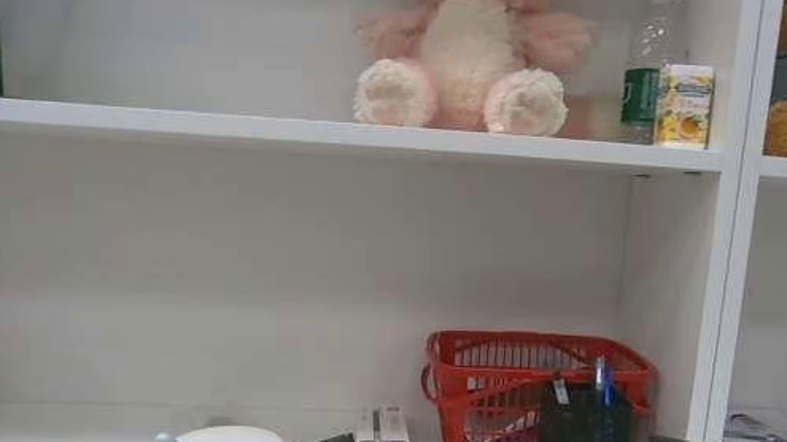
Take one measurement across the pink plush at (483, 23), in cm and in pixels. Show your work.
True span ≈ 22.6 cm
Endpoints: (373, 18), (592, 28)
Span in pixels = √((592 − 373)² + (28 − 18)²) = 219 px
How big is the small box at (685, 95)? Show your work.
True span ≈ 7.4 cm
Endpoints: (680, 146), (689, 65)
Span in pixels = √((689 − 680)² + (146 − 65)²) = 81 px
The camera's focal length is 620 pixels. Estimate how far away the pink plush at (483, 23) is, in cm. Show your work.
Depth = focal length × true span / span in pixels = 620 × 22.6 / 219 = 64.0 cm
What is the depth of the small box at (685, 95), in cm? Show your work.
Depth = focal length × true span / span in pixels = 620 × 7.4 / 81 = 56.6 cm
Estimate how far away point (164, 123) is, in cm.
51.5
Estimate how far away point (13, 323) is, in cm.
76.2
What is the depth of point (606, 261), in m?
0.821
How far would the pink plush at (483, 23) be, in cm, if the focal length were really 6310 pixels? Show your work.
Depth = focal length × true span / span in pixels = 6310 × 22.6 / 219 = 651.2 cm
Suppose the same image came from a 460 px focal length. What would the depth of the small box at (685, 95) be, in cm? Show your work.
Depth = focal length × true span / span in pixels = 460 × 7.4 / 81 = 42.0 cm
